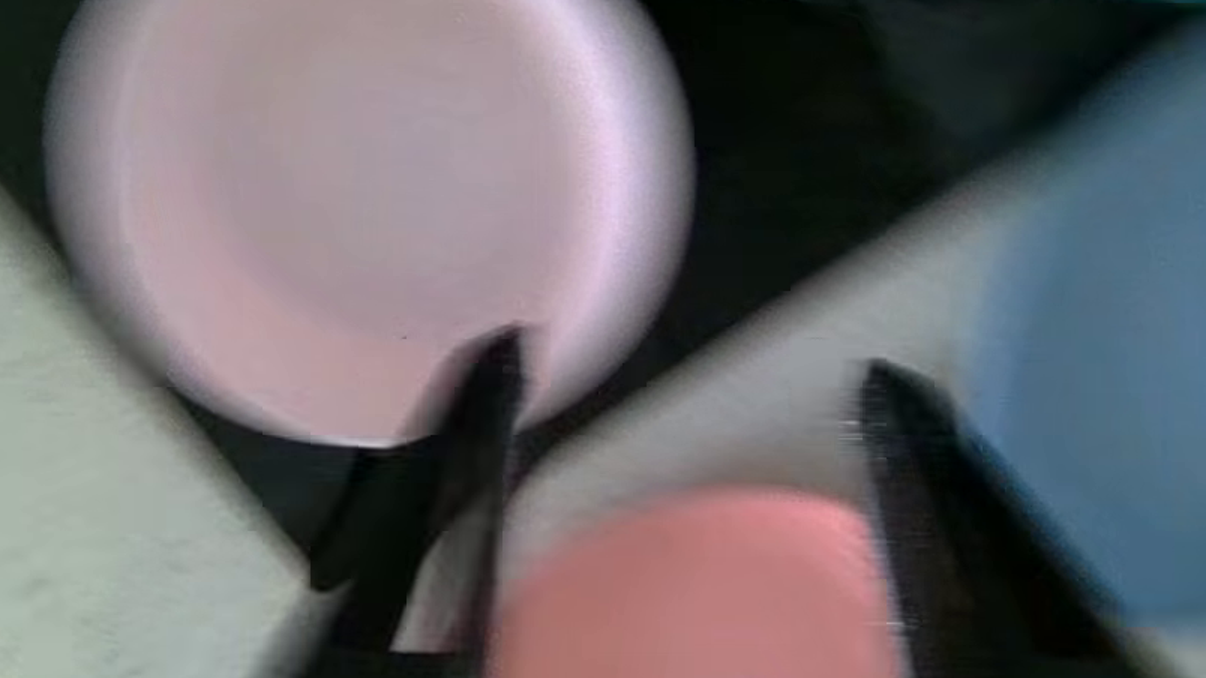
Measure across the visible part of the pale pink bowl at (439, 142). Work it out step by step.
True span ≈ 17.9 cm
Endpoints: (58, 209), (682, 101)
Span in the image = √((682 - 58)² + (209 - 101)²) = 633 px
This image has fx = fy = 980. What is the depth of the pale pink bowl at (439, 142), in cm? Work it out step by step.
Distance from the camera = focal length × true span / span in the image = 980 × 17.9 / 633 = 27.7 cm
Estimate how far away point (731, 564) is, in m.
0.32
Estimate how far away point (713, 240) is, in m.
0.29
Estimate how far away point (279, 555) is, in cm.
31.9
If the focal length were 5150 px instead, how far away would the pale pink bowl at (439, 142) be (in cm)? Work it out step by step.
Distance from the camera = focal length × true span / span in the image = 5150 × 17.9 / 633 = 145.6 cm
